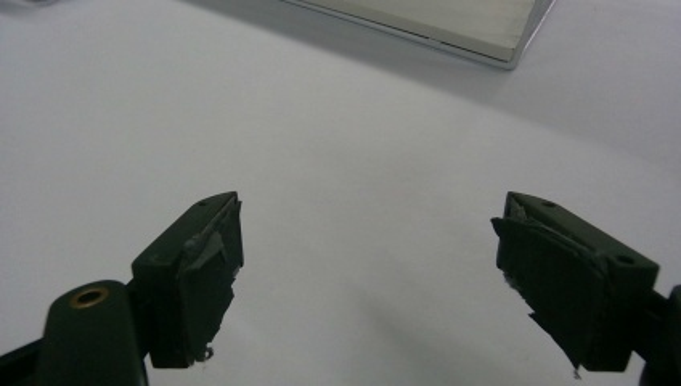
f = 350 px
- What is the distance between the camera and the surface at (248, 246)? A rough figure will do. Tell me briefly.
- The camera depth at the surface at (248, 246) is 7 inches.
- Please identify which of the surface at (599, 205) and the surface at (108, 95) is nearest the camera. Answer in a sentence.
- In this photo, of the surface at (599, 205) and the surface at (108, 95), the one closer to the camera is the surface at (599, 205).
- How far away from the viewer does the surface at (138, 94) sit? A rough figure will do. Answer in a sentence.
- Seen from the camera, the surface at (138, 94) lies at a depth of 10 inches.
